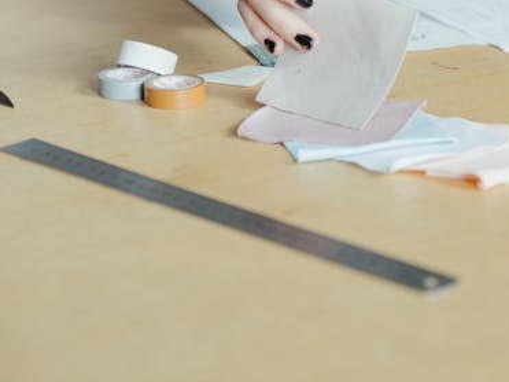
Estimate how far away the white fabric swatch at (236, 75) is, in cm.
172.9
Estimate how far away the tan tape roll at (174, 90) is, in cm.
167.8
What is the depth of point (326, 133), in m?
1.631
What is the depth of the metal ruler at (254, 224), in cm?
151.6
